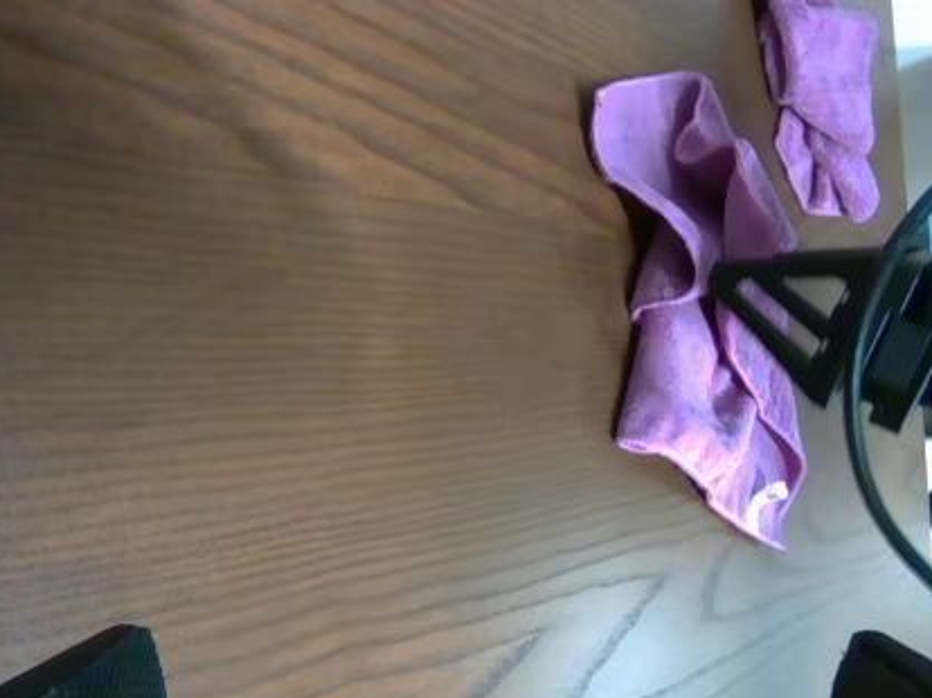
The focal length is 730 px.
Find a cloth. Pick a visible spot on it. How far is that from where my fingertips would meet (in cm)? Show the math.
Where the fingertips would meet: pixel (482, 665), depth ≈ 9.5 cm
Cloth: pixel (705, 415), depth ≈ 39.1 cm
Forward = object depth − fingertip depth = 39.1 − 9.5 = 29.6 cm
Right of the fingertips ≈ 11.6 cm
Down from the fingertips ≈ -2.9 cm
Distance = √(forward² + right² + down²) = √(29.6² + 11.6² + (-2.9)²) = 31.9 cm
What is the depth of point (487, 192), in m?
0.30
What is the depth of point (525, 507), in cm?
31.3
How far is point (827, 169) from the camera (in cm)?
57.7
